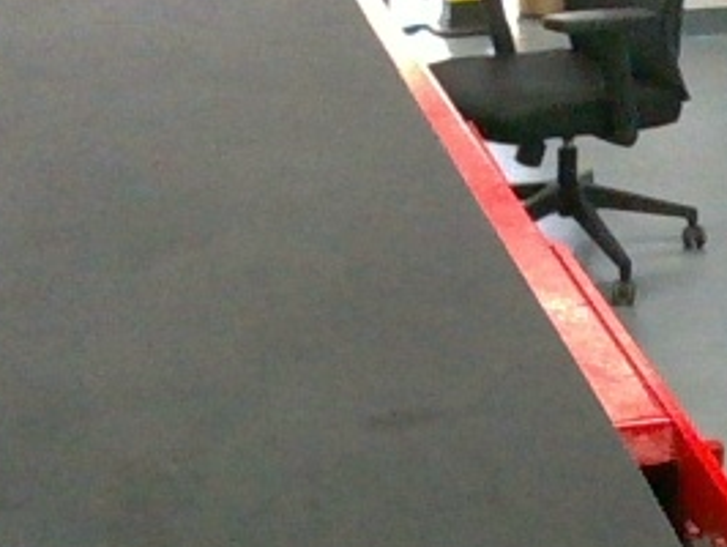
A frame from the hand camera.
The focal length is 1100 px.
how far away is the spot at pixel (15, 337) from the camera in this shot -> 25.4 inches
how far away is the spot at pixel (72, 94) from the camera in this shot -> 42.9 inches
how far away is the spot at pixel (138, 370) from the camera in this shot -> 23.8 inches
how far away is the spot at pixel (613, 537) from the camera in this shot -> 17.4 inches
how far away is the spot at pixel (99, 220) from the camera in this shot -> 31.9 inches
how far away is the spot at pixel (211, 449) from the camera in this shot -> 20.7 inches
i need the depth for the spot at pixel (455, 490) -> 19.0 inches
Please determine how far apart the spot at pixel (613, 537) and the spot at pixel (138, 370) are. -> 11.0 inches
